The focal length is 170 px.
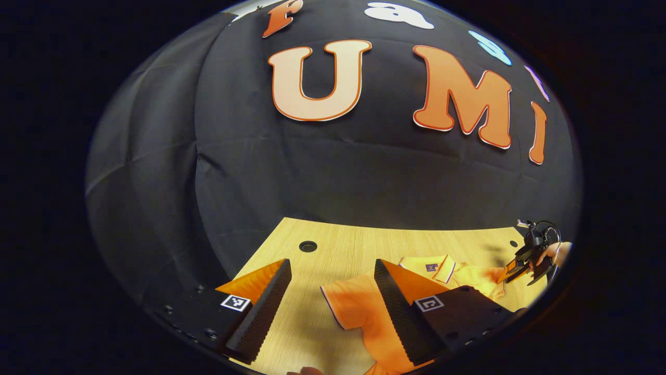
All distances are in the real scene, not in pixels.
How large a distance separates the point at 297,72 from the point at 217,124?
12.26 inches

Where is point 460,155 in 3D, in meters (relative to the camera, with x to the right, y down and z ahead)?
(0.355, -0.115, 0.355)

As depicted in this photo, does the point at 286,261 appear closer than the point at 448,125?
Yes

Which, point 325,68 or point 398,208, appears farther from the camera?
point 398,208

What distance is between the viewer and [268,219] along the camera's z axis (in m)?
0.555

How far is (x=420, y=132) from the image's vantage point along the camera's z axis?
359 mm

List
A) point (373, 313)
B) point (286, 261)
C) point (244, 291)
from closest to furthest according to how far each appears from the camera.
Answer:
point (244, 291), point (286, 261), point (373, 313)

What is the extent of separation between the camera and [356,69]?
30.0 cm

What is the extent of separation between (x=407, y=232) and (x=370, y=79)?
1.799ft

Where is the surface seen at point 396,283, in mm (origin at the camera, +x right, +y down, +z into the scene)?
(46, 77, 99)

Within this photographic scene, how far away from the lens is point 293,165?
1.549 ft

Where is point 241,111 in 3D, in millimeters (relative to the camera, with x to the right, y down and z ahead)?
(-276, -273, 391)

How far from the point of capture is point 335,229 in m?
0.557

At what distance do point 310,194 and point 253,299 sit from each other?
1.454 ft

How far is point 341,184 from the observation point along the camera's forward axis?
0.478 m

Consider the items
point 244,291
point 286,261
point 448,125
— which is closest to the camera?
point 244,291

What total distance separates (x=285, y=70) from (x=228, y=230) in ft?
2.164

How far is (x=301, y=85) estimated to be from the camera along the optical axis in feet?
1.136

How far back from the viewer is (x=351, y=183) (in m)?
0.471

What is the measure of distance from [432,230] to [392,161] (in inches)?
13.23

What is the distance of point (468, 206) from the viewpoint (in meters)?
0.424

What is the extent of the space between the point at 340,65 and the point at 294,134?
25.1 centimetres

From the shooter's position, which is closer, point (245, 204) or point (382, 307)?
point (382, 307)
